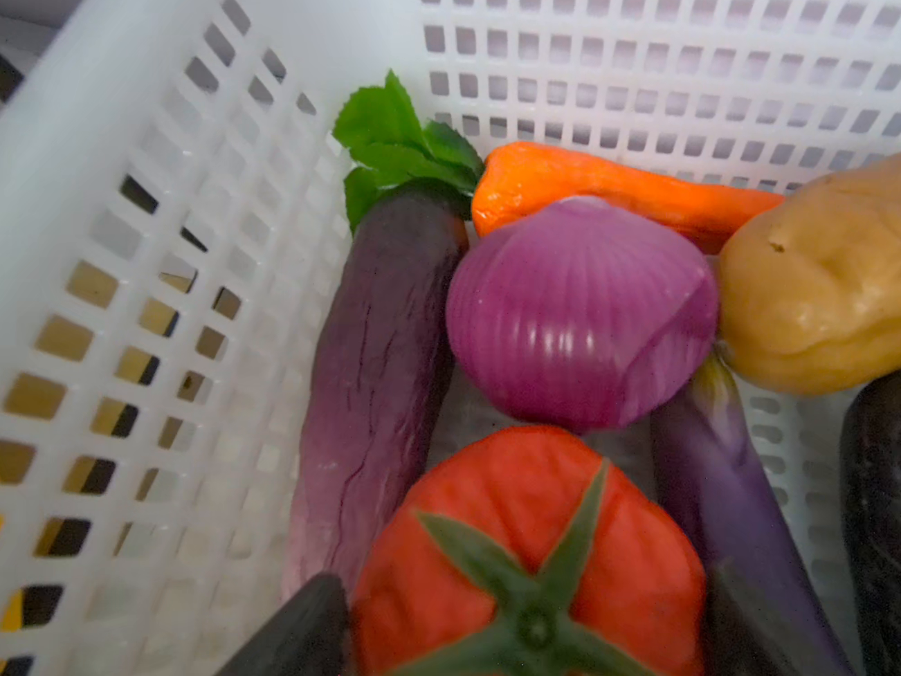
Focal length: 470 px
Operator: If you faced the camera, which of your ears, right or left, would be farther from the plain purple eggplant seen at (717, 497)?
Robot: right
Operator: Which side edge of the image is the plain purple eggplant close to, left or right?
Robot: right
